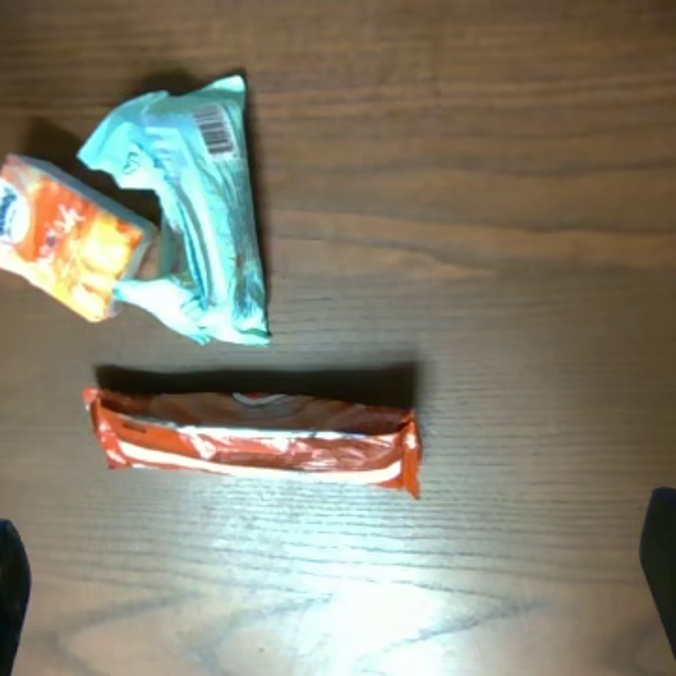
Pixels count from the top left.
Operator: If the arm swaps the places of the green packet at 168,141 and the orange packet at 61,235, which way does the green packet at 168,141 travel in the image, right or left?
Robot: left
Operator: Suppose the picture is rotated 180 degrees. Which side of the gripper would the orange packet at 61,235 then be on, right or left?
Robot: right
